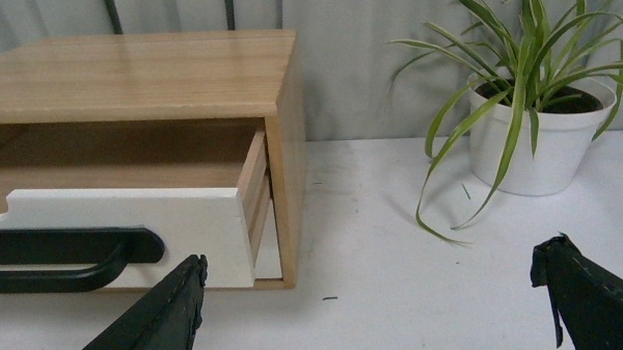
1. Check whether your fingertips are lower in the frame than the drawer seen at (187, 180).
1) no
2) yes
2)
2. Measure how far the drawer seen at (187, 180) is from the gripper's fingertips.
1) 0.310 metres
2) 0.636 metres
1)
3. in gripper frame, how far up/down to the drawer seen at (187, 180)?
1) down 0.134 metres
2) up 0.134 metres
1)
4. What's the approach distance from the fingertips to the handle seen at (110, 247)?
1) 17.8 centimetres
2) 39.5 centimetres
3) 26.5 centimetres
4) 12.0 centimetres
4)
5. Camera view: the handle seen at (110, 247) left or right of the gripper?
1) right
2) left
2)
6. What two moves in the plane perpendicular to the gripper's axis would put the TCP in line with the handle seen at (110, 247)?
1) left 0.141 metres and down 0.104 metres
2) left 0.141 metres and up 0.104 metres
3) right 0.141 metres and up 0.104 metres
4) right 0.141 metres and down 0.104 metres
1)
